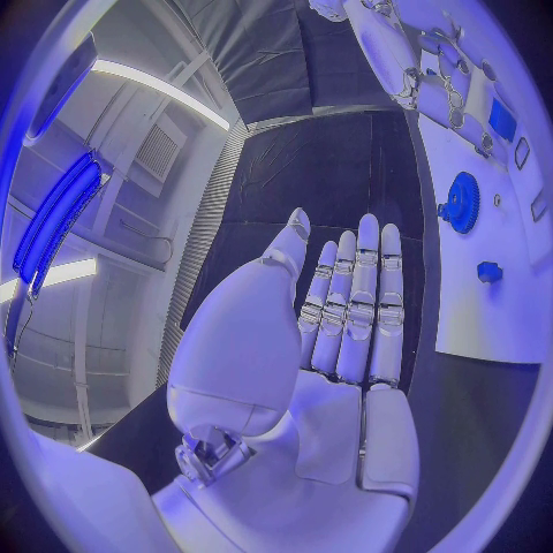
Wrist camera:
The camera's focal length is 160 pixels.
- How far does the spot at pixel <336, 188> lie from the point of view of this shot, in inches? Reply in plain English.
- The spot at pixel <336, 188> has a depth from the camera of 30.1 in.
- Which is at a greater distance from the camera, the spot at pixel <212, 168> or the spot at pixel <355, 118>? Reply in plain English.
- Depth comparison of the spot at pixel <212, 168> and the spot at pixel <355, 118>: the farther is the spot at pixel <212, 168>.
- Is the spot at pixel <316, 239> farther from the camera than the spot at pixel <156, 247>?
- no
